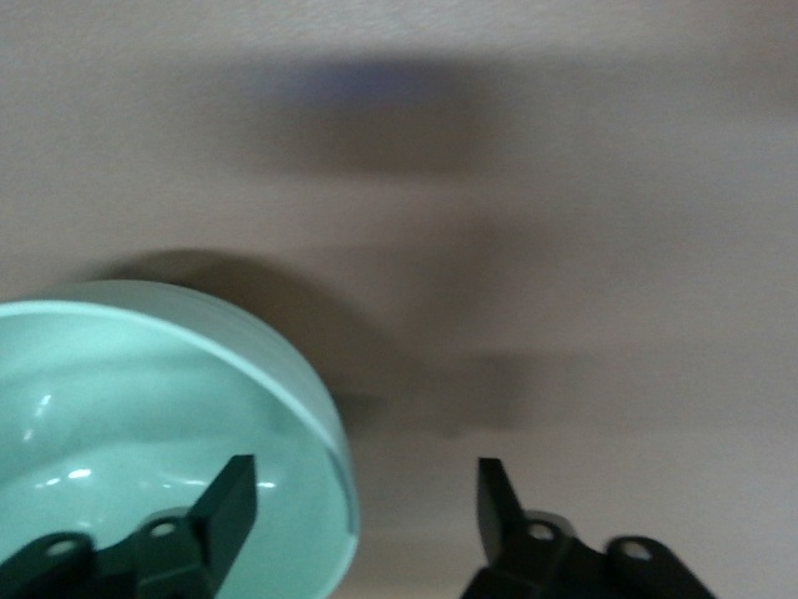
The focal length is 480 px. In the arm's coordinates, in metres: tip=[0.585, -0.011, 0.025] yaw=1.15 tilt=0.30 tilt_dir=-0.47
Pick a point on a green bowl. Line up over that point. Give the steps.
Green bowl: pixel (137, 383)
Spot straight below the gripper: (374, 422)
Offset right in the picture ≈ -0.084 m
Offset up in the picture ≈ 0.026 m
Picture right, in the arm's axes = (cos(yaw), sin(yaw)) = (cos(1.15), sin(1.15)) = (0.408, 0.913)
Picture up, in the arm's axes = (-sin(yaw), cos(yaw)) = (-0.913, 0.408)
Move = offset right * picture right + offset up * picture up = -0.084 * (0.408, 0.913) + 0.026 * (-0.913, 0.408) = (-0.058, -0.066) m
Target = tip + move = (0.585, -0.011) + (-0.058, -0.066) = (0.527, -0.077) m
Distance to move = sqrt((-0.058)^2 + (-0.066)^2) = 0.088 m
Already lined up (within 0.02 m)? 0.088 >= 0.02, so no
